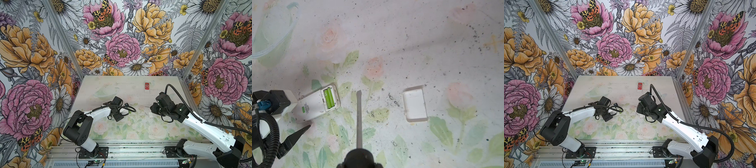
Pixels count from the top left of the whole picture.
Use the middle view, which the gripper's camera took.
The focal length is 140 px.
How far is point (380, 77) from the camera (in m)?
0.295
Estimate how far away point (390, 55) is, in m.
0.288
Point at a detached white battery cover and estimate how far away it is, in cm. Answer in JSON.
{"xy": [414, 102], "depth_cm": 26.1}
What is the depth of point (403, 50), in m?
0.278
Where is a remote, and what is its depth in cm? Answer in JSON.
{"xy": [315, 106], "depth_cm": 34.4}
